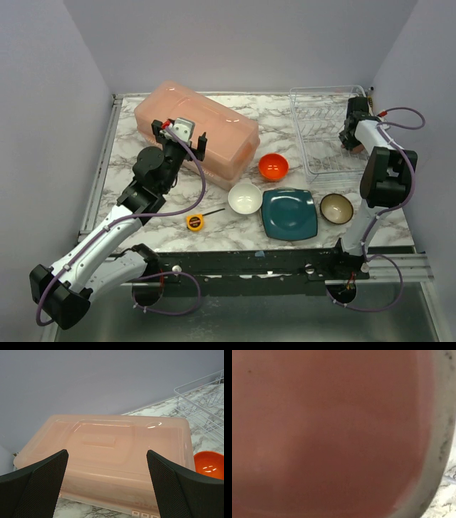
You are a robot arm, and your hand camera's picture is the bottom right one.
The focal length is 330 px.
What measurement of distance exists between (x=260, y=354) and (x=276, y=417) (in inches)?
0.56

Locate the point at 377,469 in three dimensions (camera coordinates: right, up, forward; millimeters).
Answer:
(8, -8, 76)

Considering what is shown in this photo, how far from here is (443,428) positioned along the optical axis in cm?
7.4

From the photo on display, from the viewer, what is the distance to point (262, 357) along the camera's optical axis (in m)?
0.073

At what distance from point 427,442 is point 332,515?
2.8 centimetres

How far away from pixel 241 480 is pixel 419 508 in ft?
0.136

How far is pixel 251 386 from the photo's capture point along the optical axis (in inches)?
2.91

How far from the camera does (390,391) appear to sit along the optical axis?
0.074 metres

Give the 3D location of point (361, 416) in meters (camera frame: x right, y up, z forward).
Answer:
(0.004, 0.004, 0.075)

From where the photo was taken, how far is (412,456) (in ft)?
0.248

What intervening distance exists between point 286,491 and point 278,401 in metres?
0.021

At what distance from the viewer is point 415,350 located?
73 mm

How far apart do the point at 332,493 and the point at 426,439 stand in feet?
0.081

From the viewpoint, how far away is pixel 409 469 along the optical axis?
7.6 cm

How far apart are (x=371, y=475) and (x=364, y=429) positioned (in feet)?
0.035

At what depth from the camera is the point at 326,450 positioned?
7.5 cm

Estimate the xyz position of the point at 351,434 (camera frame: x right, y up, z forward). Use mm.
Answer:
(2, 0, 75)

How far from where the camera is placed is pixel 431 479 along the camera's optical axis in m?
0.076
